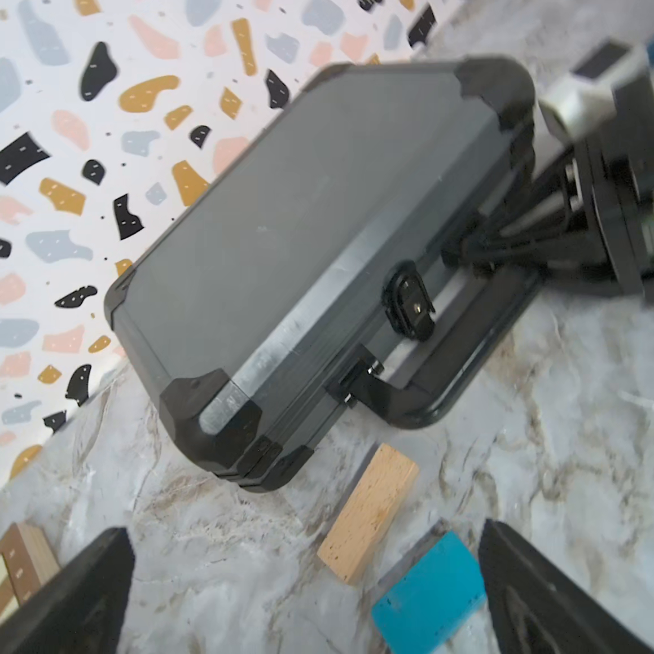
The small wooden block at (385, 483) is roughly 2.8 cm across.
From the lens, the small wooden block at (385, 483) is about 23.0 cm away.
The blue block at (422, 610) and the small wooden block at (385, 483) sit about 6.1 cm from each other.
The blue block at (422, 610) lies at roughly 19.1 cm from the camera.
